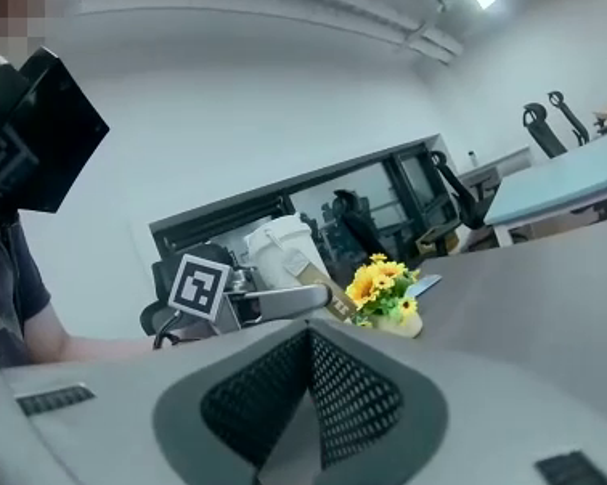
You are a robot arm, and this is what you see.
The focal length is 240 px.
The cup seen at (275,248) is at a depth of 0.3 meters.
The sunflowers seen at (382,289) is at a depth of 0.5 meters.
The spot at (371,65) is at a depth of 2.4 meters.
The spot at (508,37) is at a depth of 1.9 meters.
